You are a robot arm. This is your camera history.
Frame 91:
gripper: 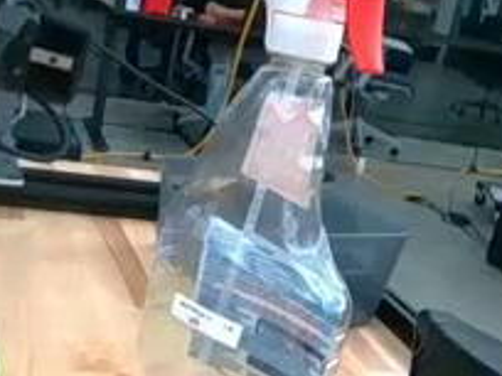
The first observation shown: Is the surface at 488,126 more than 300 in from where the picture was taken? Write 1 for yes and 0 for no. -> 0
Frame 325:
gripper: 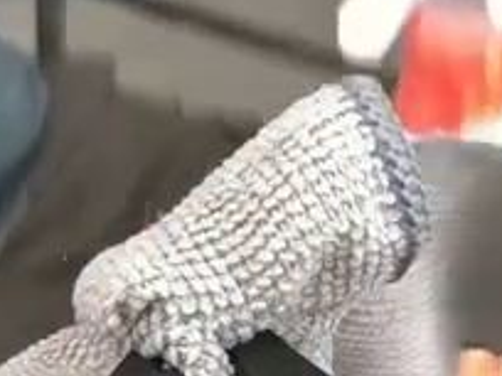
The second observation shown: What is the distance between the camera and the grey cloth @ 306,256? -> ~4.0 in.
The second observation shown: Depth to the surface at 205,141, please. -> ~29.3 in.
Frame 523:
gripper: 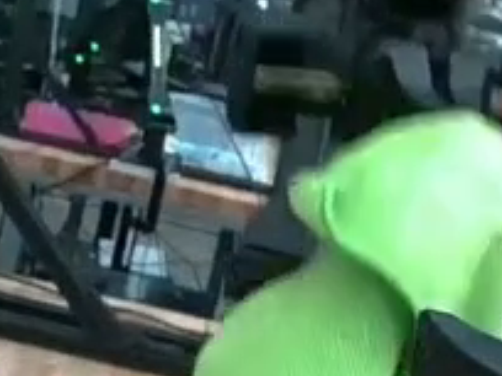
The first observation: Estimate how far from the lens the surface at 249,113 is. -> ~15.5 in.
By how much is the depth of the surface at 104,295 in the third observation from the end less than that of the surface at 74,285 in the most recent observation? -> 5.2 in.
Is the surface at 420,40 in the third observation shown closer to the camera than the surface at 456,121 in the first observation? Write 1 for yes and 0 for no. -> 1
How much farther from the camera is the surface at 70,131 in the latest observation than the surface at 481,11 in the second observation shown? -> 64.4 in.
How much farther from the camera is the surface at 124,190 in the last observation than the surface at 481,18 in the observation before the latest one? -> 57.1 in.
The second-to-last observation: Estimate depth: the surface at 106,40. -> ~80.2 in.
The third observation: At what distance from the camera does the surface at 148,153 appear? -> ~72.1 in.
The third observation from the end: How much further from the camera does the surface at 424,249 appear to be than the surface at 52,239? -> ~125.7 in.
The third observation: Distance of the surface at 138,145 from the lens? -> ~73.0 in.
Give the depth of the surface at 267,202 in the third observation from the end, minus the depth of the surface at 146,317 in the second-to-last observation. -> 12.2 in.
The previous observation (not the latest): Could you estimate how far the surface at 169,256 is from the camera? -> ~3.8 in.
